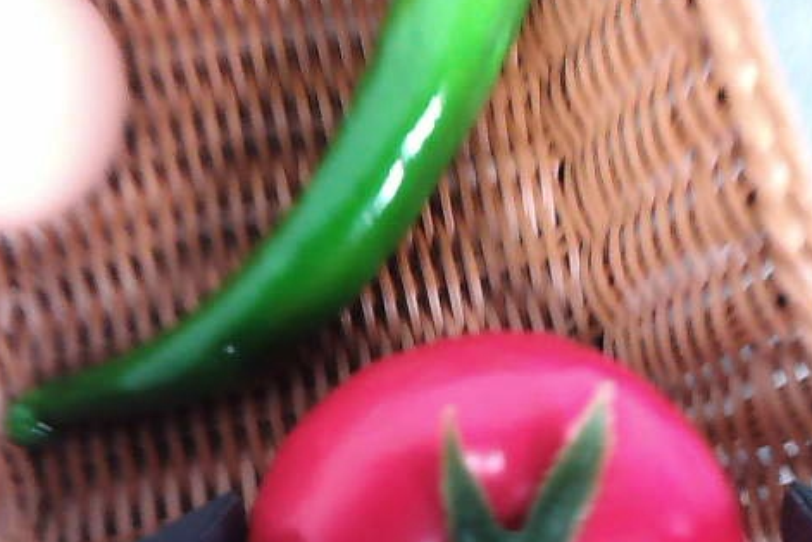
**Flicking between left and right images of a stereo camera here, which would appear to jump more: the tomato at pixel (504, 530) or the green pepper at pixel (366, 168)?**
The tomato.

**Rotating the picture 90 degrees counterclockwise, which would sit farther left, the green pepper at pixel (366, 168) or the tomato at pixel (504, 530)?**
The green pepper.

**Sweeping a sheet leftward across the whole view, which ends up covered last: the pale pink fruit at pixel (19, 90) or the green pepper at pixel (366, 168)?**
The pale pink fruit.

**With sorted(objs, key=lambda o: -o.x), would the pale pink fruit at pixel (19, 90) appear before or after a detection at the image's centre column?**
After.

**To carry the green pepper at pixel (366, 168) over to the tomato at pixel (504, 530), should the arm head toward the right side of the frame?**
Yes.

